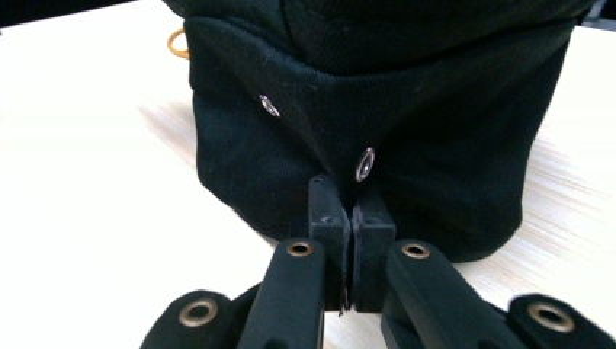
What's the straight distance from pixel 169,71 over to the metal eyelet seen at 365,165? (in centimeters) 30.1 centimetres
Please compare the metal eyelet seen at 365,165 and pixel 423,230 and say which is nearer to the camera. the metal eyelet seen at 365,165
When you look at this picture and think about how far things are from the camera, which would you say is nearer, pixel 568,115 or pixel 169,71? pixel 568,115
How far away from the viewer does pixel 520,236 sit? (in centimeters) 16.2 centimetres
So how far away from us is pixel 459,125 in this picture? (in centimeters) 8.9 centimetres
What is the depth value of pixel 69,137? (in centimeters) 24.1 centimetres
